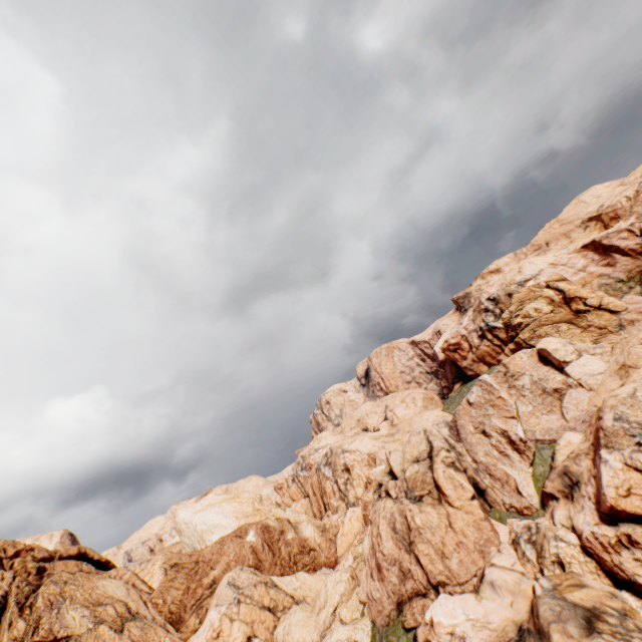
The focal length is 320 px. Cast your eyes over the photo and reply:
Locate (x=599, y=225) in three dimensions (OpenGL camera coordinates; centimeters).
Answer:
(5805, 1998, -6694)

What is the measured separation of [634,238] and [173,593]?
189ft

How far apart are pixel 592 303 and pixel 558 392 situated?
7759 millimetres

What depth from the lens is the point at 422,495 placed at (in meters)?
24.0

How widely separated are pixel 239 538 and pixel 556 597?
40.4m

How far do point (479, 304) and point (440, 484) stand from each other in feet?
207

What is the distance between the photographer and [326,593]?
3297 cm

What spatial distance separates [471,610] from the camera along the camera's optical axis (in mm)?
17125

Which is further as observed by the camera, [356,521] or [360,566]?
[356,521]

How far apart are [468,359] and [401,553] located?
6414 centimetres

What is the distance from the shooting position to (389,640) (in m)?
21.5

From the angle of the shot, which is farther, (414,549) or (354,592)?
(354,592)

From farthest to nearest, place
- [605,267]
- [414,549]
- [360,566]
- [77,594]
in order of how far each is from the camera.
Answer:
[77,594] > [360,566] > [605,267] > [414,549]

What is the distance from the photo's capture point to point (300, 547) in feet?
151

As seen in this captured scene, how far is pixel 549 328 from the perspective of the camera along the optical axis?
25125mm

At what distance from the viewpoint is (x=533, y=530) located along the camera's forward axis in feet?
58.9

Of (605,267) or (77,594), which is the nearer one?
(605,267)

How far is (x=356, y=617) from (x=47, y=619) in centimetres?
2729

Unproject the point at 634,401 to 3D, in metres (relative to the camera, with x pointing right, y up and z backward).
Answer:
(15.27, -3.93, -15.63)

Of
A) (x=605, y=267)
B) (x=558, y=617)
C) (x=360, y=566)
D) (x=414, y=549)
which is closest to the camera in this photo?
(x=558, y=617)

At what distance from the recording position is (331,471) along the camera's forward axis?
234ft

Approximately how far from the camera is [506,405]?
22.4m

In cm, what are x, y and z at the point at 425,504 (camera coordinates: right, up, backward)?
(771, -1346, -2361)
